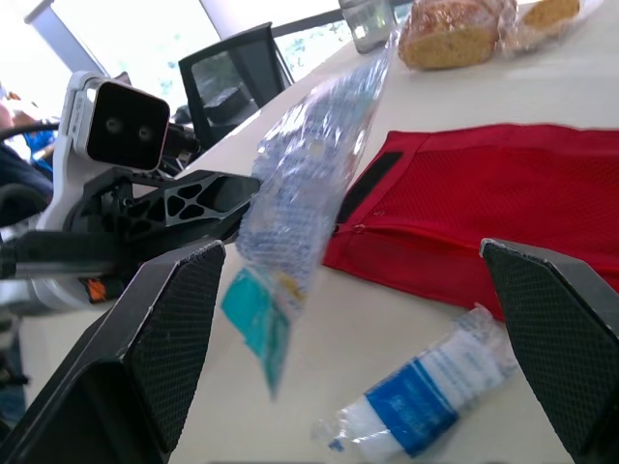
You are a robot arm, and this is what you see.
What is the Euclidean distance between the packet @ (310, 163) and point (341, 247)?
181 millimetres
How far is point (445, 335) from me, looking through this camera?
207 millimetres
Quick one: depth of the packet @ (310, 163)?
145 millimetres
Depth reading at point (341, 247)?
320 millimetres
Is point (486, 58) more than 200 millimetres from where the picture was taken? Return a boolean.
True
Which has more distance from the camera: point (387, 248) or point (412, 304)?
Point (387, 248)
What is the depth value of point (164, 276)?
71 millimetres
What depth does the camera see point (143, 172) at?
190 millimetres
